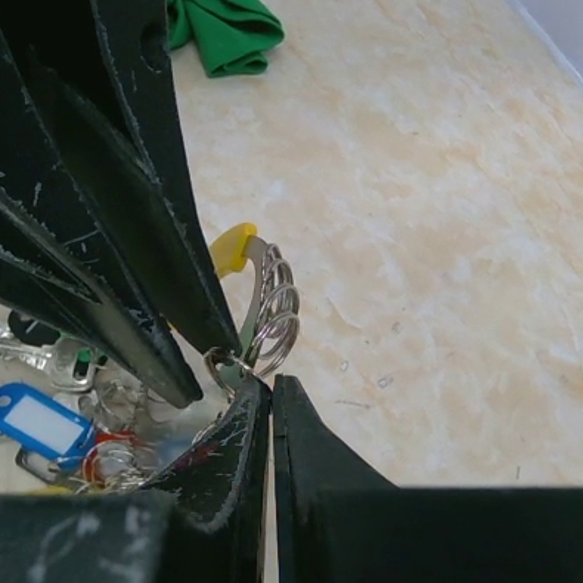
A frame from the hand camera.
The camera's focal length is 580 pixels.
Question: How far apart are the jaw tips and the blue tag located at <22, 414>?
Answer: approximately 5.8in

